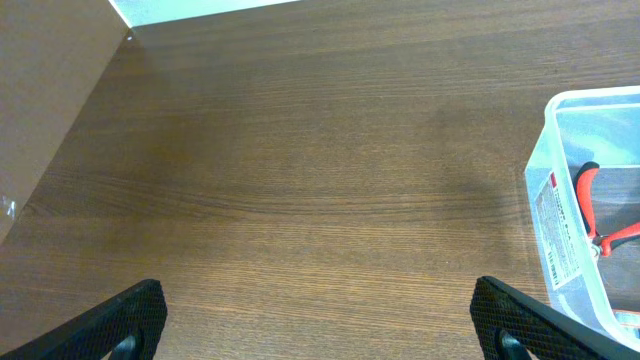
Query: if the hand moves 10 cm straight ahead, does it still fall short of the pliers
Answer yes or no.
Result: Yes
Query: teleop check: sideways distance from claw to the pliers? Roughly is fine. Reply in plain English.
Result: In the left-right direction, the pliers is displaced from the claw by 24 cm right.
